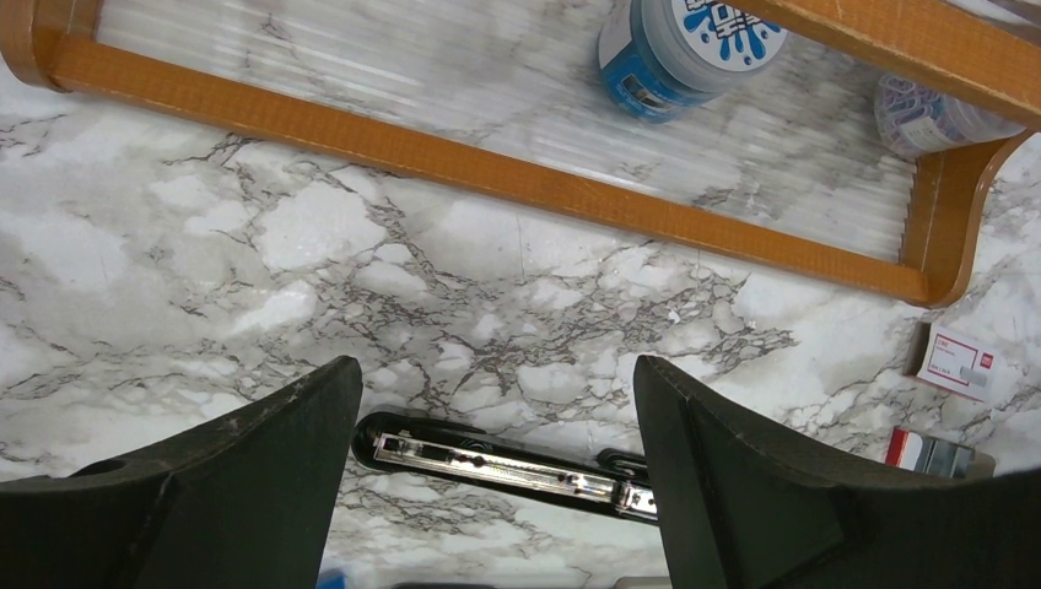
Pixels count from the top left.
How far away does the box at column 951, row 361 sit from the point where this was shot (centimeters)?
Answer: 36.2
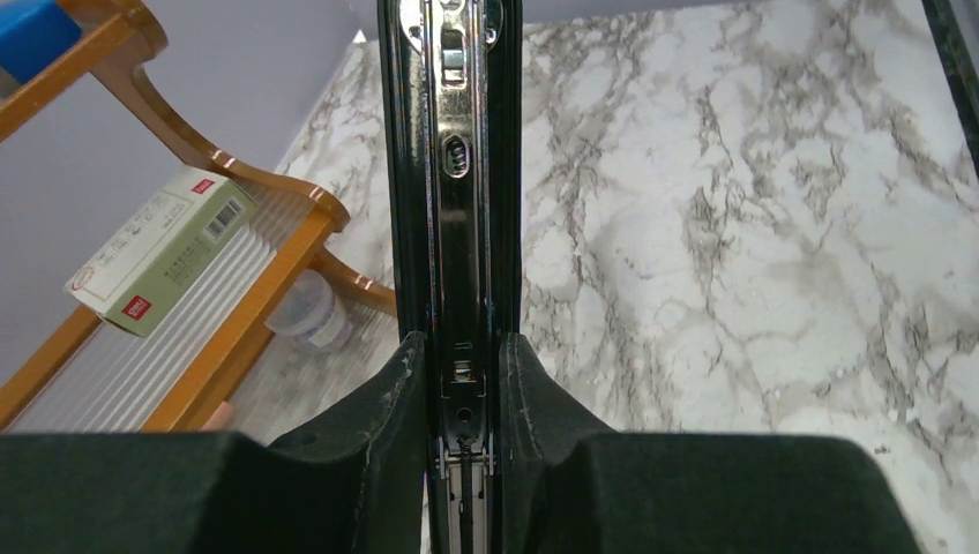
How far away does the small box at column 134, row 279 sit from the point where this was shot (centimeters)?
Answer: 29.9
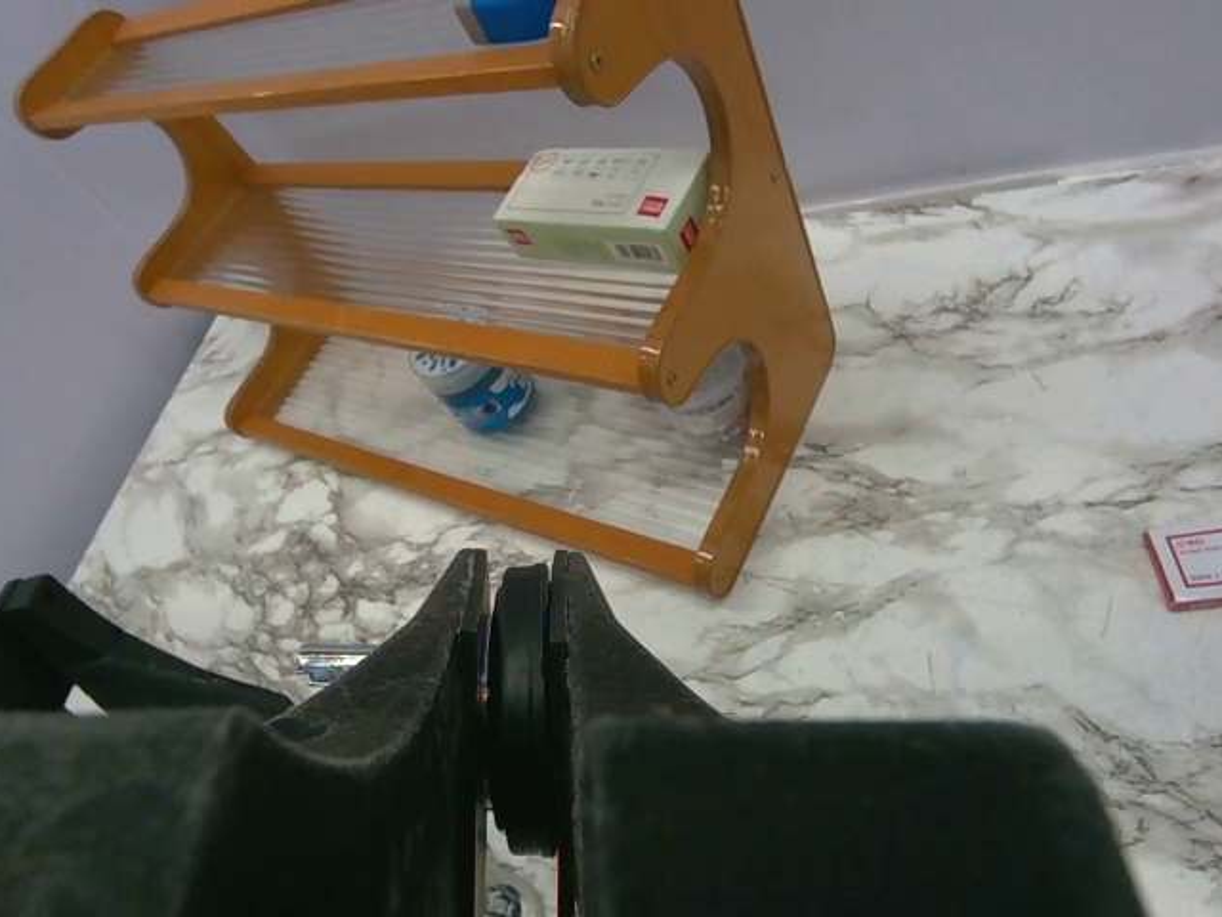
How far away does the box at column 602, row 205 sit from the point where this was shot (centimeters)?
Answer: 40.8
